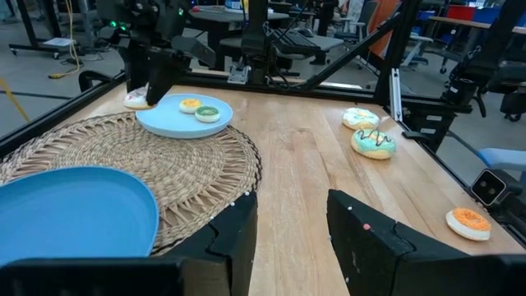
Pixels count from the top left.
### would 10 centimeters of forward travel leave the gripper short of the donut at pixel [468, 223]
yes

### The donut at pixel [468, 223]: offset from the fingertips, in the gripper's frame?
right 25.1 centimeters, down 14.8 centimeters, forward 19.1 centimeters

